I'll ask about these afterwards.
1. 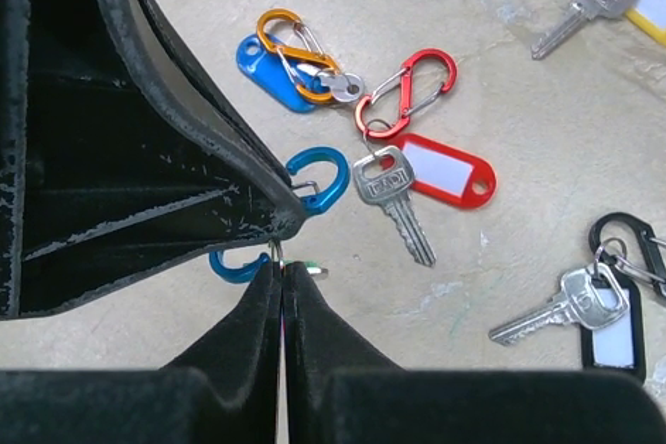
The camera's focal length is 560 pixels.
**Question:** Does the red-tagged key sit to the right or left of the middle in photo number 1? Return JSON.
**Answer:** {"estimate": "right"}

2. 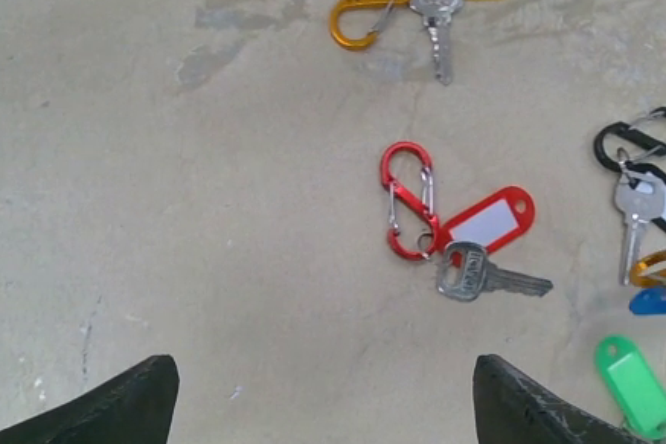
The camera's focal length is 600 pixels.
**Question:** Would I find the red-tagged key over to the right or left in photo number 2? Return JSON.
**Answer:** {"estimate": "right"}

